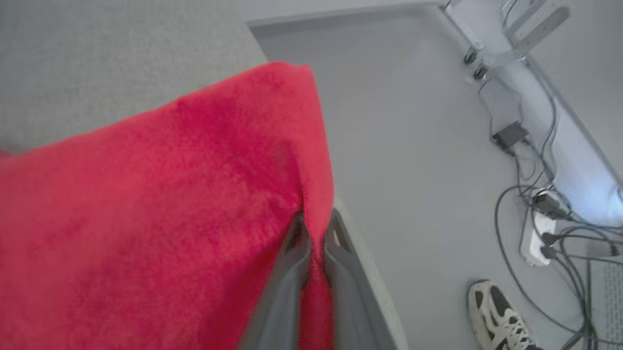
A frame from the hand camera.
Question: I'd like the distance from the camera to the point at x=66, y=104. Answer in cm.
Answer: 17.1cm

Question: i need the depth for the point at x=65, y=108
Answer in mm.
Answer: 170mm

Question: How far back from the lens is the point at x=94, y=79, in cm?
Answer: 18.5cm

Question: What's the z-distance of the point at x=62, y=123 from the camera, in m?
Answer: 0.165m

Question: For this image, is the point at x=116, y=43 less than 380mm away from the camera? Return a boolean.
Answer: true

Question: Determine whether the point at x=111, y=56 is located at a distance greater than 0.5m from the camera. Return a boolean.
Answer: false

